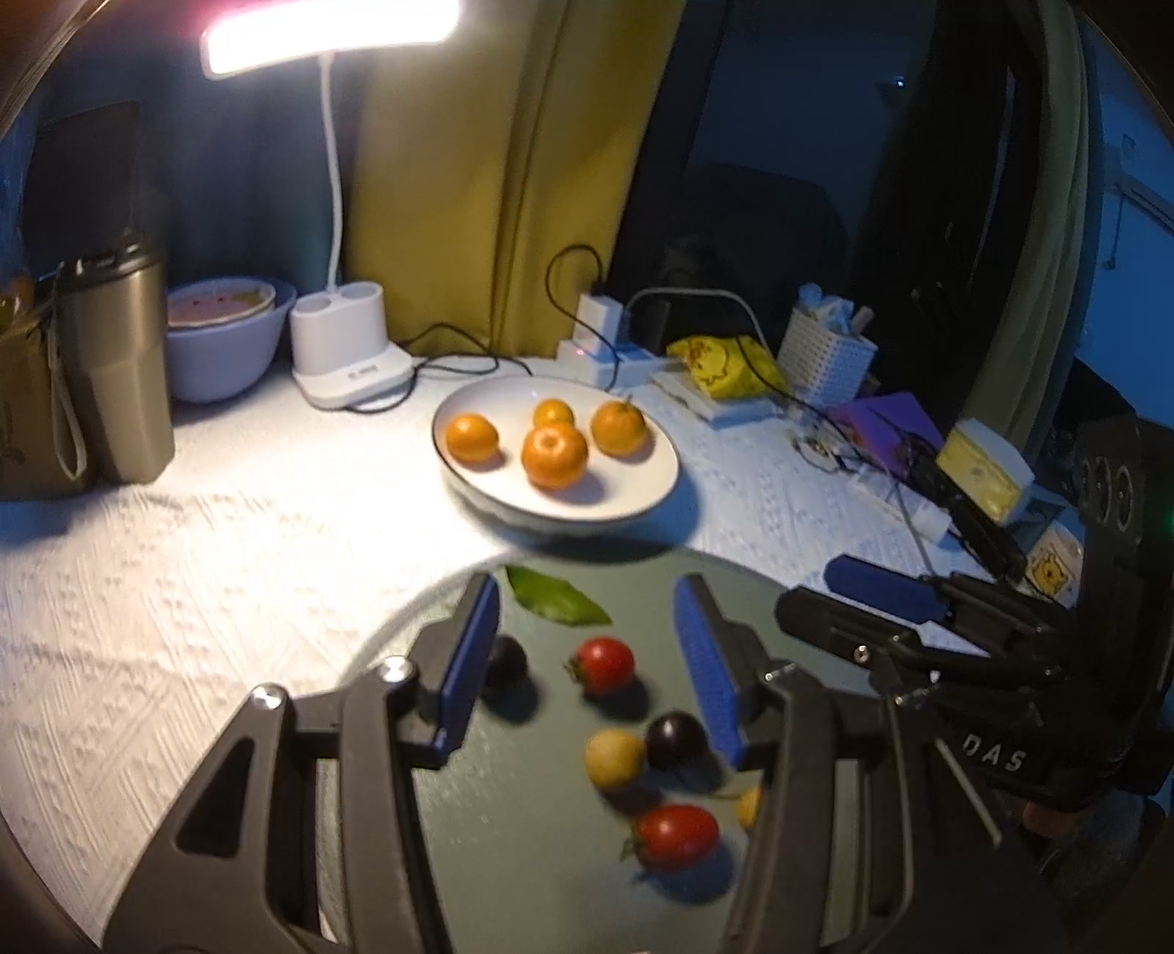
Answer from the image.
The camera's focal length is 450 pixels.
Would the lit desk lamp appear on the left or right if this photo were shown mirrored?
[A] left
[B] right
Answer: B
If both were the same real size, which would look bigger in the photo: the lit desk lamp or the green leaf?
[A] the green leaf
[B] the lit desk lamp
Answer: A
Moving your eyes downward from the top of the picture, which do you hit first: the lit desk lamp or the green leaf?
[A] the green leaf
[B] the lit desk lamp
Answer: B
Counting sideways only, which of the green leaf or the lit desk lamp sits farther from the right side of the frame?
[A] the lit desk lamp
[B] the green leaf
Answer: A
